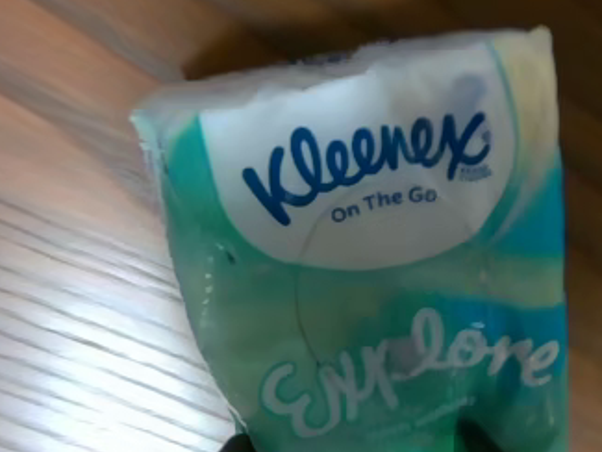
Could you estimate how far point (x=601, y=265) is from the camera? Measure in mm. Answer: 110 mm
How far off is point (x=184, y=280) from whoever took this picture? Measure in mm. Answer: 82 mm
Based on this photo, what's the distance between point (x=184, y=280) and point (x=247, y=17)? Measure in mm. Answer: 44 mm
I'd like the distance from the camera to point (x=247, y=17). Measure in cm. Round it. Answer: 10 cm
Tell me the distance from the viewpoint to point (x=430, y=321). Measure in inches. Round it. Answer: 3 in
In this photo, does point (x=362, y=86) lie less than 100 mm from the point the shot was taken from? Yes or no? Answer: Yes
